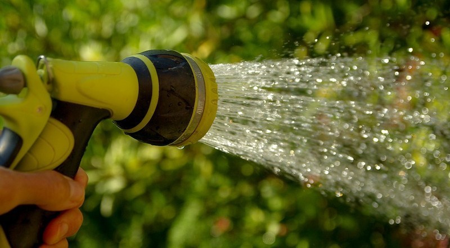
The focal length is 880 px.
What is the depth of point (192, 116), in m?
0.532
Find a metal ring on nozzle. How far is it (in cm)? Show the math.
Position in the image: (198, 103)
Edge pixels: (185, 140), (197, 65)
Span in pixels = √((197 − 185)² + (140 − 65)²) = 76 px
Physical span ≈ 4.6 cm
Depth = focal length × physical span ÷ span in pixels = 880 × 4.6 ÷ 76 = 53.3 cm
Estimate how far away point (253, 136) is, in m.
0.662
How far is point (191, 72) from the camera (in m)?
0.533
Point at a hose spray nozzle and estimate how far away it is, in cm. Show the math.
Position in the image: (170, 98)
Edge pixels: (163, 145), (177, 52)
Span in pixels = √((177 − 163)² + (145 − 52)²) = 94 px
Physical span ≈ 5.6 cm
Depth = focal length × physical span ÷ span in pixels = 880 × 5.6 ÷ 94 = 52.4 cm
